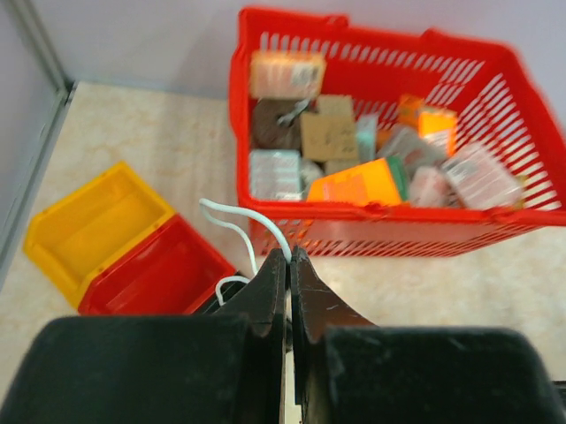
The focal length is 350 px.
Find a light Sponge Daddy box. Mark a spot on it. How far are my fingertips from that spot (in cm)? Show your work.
Where the fingertips would meet: at (289, 257), depth ≈ 14.9 cm
Light Sponge Daddy box: at (435, 124), depth ≈ 57.4 cm
Forward = object depth − fingertip depth = 57.4 − 14.9 = 42.5 cm
Right of the fingertips ≈ 24.6 cm
Down from the fingertips ≈ -16.7 cm
Distance = √(forward² + right² + down²) = √(42.5² + 24.6² + (-16.7)²) = 51.9 cm
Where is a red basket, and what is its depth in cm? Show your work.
Location: (472, 77)
Opposite edges: (395, 255), (399, 33)
Apparent span = √((399 − 395)² + (255 − 33)²) = 222 px
Actual span ≈ 34.5 cm
Distance from the camera = focal length × actual span ÷ apparent span = 350 × 34.5 ÷ 222 = 54.4 cm
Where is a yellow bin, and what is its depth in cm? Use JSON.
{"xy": [80, 236], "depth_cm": 52.1}
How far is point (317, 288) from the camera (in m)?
0.097
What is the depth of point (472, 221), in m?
0.391
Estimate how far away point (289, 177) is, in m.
0.475
